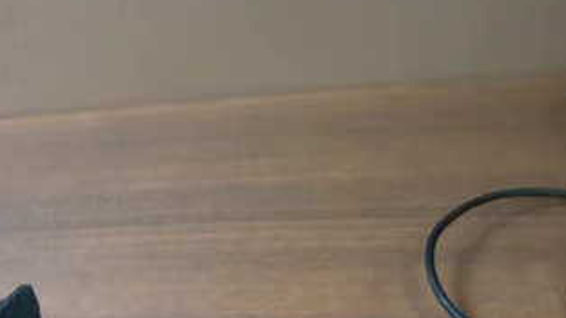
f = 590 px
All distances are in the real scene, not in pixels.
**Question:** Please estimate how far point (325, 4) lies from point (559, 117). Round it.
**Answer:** Roughly 25 centimetres.

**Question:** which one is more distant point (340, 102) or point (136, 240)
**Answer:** Point (340, 102).

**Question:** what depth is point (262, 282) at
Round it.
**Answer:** Roughly 39 centimetres.

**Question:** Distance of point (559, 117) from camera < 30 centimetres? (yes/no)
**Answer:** No.

